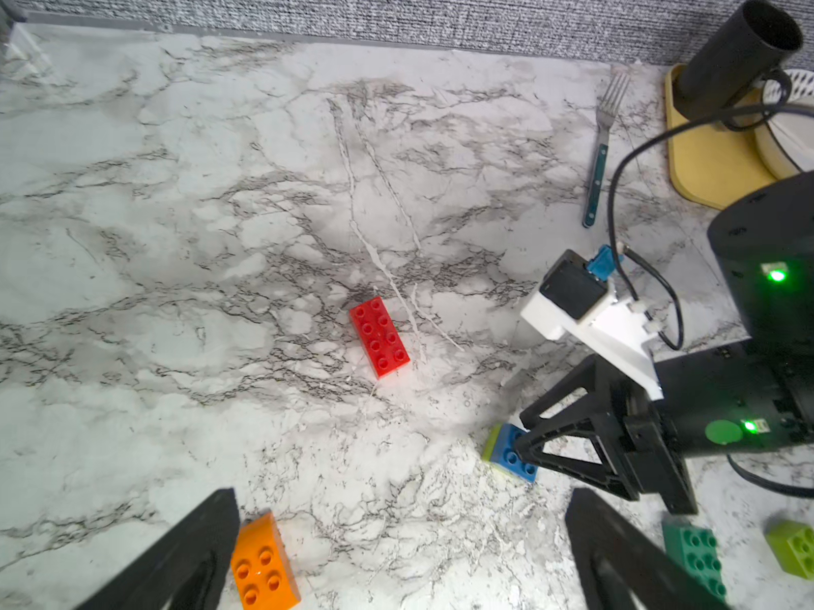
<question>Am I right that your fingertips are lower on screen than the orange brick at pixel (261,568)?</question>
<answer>No</answer>
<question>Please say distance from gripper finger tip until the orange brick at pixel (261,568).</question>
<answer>About 0.207 m</answer>
